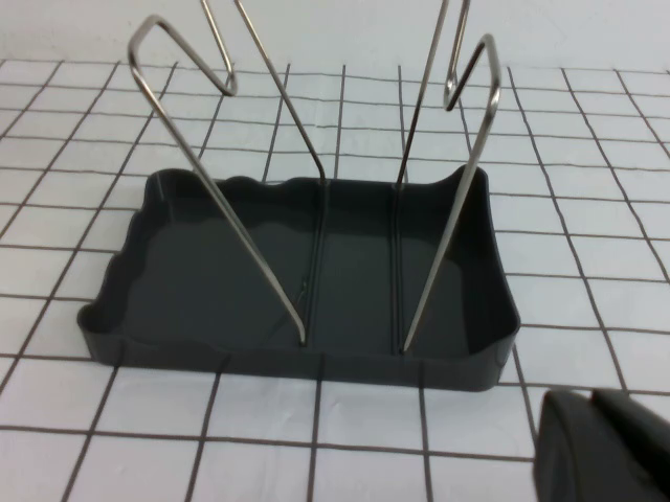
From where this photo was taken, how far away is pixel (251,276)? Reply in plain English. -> Maybe 36.2 centimeters.
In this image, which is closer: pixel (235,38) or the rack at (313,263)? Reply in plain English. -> That would be the rack at (313,263).
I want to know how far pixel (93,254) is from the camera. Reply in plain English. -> I'd say 37.2 centimeters.
